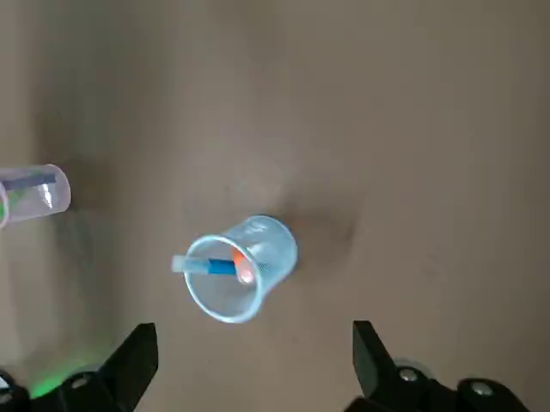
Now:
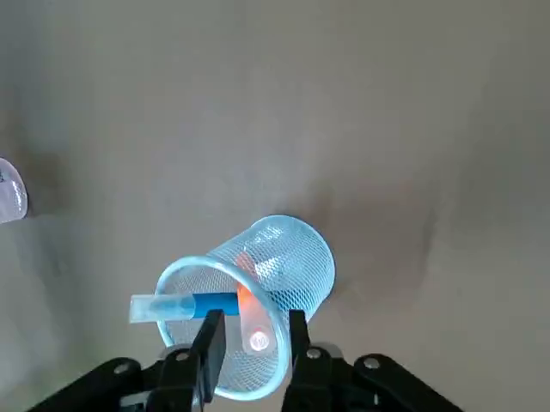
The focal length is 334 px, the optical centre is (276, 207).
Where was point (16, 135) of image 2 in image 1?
[69, 149]
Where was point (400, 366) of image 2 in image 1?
on the gripper
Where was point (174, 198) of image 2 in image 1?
[191, 202]
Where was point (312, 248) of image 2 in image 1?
[282, 238]
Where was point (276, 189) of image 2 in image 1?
[261, 199]
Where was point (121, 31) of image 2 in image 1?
[162, 87]
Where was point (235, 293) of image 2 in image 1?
[232, 261]
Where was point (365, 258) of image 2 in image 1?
[316, 246]
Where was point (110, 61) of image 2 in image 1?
[151, 106]
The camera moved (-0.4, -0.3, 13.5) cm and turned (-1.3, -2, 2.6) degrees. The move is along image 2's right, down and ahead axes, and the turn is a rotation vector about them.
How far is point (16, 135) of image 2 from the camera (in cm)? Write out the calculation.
Same point in image 1: (69, 149)
Lens distortion: small
Corrected for the turn = (69, 149) rotated by (1.3, 2, -2.6) degrees = (82, 152)
Parallax in x = 82 - 16 = 66 px
Pixels from centre = 82 - 276 = -194 px
Depth = (focal length * move right - pixels from centre * move ahead) / parallax = (334 * (-0.4) - (-194) * 13.5) / 66 = (-133.6 - (-2619)) / 66 = 2485.4 / 66 = 37.7 cm
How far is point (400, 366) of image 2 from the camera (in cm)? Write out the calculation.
Same point in image 1: it moves with the camera, so can't triangulate
Depth: about 10.1 cm
